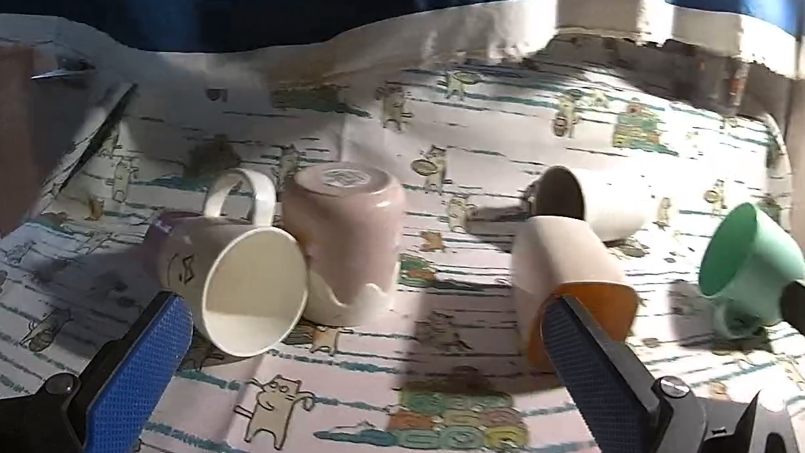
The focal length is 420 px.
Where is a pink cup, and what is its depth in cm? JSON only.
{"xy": [346, 224], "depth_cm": 24.2}
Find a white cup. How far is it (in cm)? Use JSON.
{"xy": [603, 204], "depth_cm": 33.9}
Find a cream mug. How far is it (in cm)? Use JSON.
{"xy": [238, 272], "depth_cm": 25.4}
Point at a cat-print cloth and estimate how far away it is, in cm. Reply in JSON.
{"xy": [366, 400], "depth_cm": 20.3}
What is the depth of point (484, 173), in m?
0.44
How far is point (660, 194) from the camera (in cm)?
41.8
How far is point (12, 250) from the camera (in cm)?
29.5
